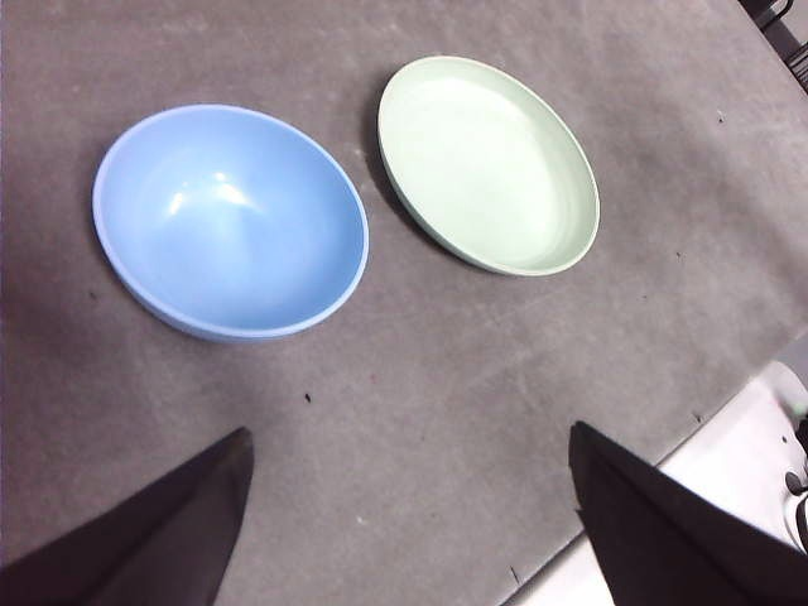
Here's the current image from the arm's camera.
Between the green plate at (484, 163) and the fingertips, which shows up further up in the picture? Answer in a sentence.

The green plate at (484, 163) is further up in the picture.

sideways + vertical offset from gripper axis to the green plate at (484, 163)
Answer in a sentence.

The in-plane displacement between the gripper axis and the green plate amounts to 0.06 m right and 0.01 m up.

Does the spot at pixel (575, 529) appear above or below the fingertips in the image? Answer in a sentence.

The spot at pixel (575, 529) appears below the fingertips in the image.

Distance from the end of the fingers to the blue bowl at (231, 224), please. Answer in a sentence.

From the fingertips, the distance to the blue bowl comes to 0.26 m.

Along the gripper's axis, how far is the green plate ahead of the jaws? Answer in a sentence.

Measured along the approach axis, the fingertips are short of the green plate by 0.38 m.

